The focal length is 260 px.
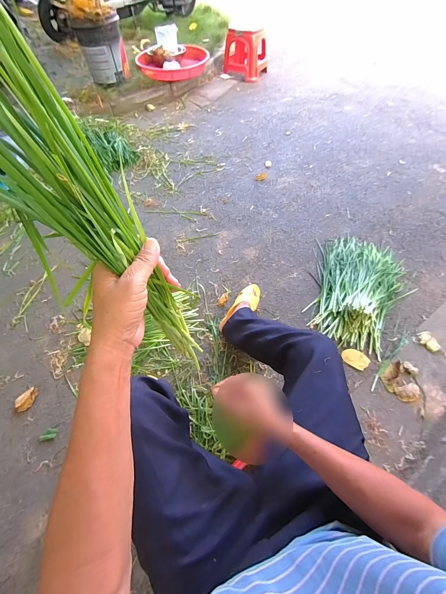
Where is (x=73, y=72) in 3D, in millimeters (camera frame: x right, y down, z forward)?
(-1102, -1655, 1902)

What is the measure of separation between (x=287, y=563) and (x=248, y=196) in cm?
133.6

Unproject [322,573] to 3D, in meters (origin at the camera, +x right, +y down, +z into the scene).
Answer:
(0.106, 0.296, 0.276)

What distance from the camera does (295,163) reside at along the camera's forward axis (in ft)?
4.828

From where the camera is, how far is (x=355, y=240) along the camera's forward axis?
1181mm

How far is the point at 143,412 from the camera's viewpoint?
422 mm

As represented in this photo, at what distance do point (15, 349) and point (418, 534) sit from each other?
117.3cm

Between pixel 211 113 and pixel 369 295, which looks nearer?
pixel 369 295

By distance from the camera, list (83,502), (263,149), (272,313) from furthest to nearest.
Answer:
(263,149)
(272,313)
(83,502)

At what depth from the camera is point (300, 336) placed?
2.062ft

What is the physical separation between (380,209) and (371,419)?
3.228ft

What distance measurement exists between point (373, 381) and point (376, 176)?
1121 mm

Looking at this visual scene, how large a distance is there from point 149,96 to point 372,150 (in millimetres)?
1517

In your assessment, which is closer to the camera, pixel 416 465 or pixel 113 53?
pixel 416 465

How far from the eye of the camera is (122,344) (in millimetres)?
246

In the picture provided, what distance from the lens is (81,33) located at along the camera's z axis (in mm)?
1489

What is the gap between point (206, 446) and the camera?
77.4 centimetres

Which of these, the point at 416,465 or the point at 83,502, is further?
the point at 416,465

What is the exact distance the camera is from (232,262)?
114.7 cm

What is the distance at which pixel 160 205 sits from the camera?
4.342ft

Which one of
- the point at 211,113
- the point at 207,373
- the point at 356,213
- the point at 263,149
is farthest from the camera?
the point at 211,113

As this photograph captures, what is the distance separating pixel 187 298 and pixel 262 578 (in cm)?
83.8

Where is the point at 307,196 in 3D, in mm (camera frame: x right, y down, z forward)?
(437, -520, 1339)
